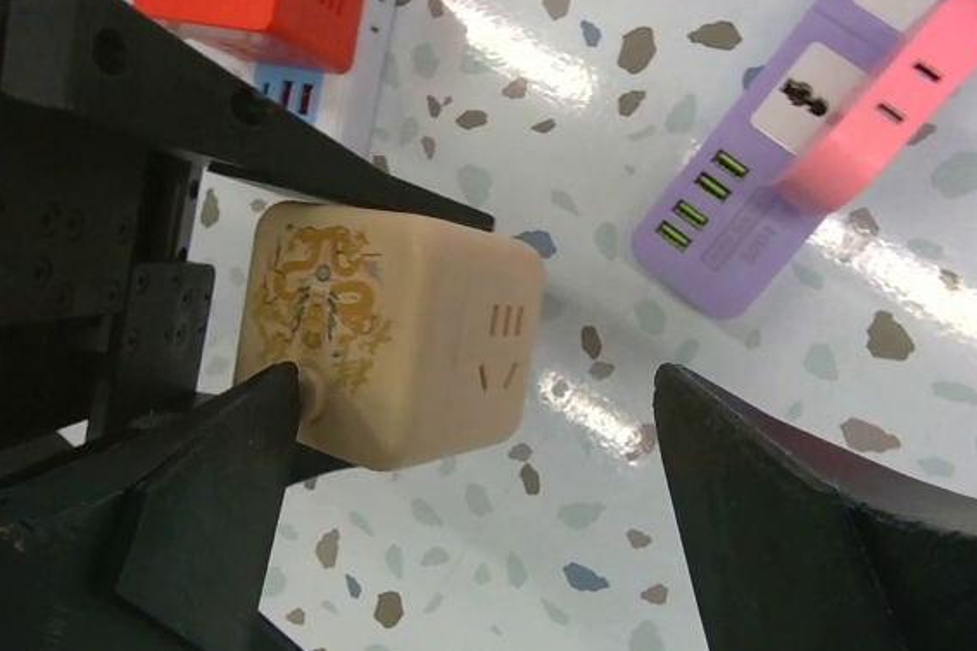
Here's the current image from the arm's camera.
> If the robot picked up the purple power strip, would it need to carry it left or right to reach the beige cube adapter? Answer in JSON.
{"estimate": "left"}
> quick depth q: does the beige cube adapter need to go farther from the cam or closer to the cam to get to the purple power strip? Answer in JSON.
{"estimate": "farther"}
